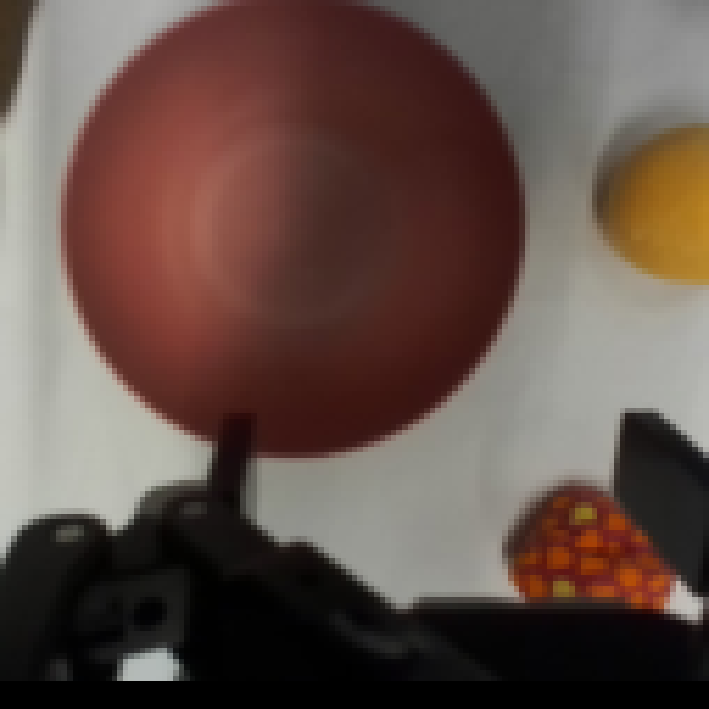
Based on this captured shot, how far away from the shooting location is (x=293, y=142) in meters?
0.30

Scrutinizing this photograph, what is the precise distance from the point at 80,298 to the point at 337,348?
11.7 cm

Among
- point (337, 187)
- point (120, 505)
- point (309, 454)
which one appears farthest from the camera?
point (120, 505)

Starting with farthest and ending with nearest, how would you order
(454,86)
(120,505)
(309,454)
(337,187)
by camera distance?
(120,505), (337,187), (309,454), (454,86)

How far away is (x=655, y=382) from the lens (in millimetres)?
343

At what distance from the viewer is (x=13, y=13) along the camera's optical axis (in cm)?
26.9

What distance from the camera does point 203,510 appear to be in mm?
106

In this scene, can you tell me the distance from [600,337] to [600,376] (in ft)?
0.07

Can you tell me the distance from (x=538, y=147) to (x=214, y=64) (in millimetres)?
149

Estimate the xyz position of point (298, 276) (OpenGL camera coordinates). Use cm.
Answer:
(-2.6, 3.6, -31.2)

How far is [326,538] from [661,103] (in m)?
0.26

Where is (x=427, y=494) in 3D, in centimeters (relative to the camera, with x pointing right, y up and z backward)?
(3.7, -7.2, -35.0)

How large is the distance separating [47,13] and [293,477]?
0.795 ft

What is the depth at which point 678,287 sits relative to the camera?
1.087 ft

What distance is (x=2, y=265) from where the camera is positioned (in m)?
0.31

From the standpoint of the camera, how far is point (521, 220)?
0.26 meters

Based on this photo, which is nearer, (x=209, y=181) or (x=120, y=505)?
(x=209, y=181)

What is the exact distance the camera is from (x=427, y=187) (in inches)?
11.63

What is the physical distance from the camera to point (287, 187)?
301 mm

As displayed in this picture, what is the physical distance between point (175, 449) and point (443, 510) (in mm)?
140

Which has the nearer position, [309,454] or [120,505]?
[309,454]

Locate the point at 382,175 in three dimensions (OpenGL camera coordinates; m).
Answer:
(0.012, 0.080, -0.301)
